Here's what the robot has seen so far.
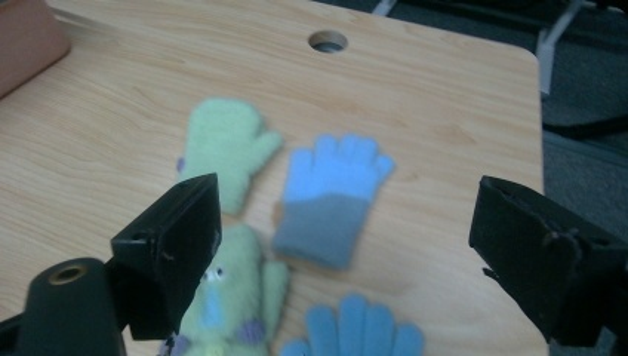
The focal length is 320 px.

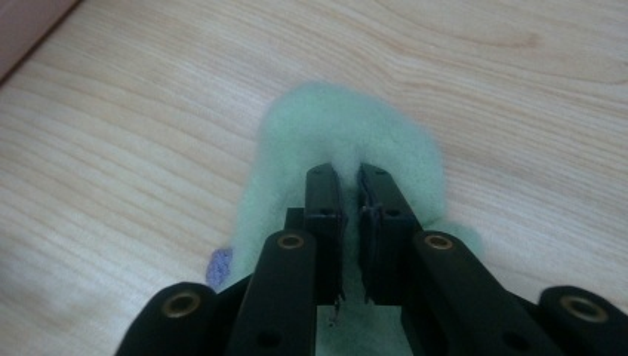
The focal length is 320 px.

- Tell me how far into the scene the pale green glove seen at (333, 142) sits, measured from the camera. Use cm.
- about 11.3 cm
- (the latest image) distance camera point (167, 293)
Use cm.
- about 6.0 cm
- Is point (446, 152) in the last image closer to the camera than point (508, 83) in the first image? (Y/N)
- Y
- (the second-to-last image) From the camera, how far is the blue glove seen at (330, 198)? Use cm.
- about 25.5 cm
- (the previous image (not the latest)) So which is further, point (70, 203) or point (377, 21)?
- point (377, 21)
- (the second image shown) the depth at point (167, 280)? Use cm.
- about 11.6 cm
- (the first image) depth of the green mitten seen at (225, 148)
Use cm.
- about 27.0 cm
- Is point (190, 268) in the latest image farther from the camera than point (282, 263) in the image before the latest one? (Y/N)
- N
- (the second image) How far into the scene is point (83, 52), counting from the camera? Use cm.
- about 14.8 cm
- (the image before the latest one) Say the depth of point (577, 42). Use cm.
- about 156.8 cm
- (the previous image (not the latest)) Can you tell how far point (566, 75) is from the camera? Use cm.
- about 141.7 cm
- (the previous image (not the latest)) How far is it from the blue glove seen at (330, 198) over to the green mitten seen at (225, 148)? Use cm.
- about 9.7 cm
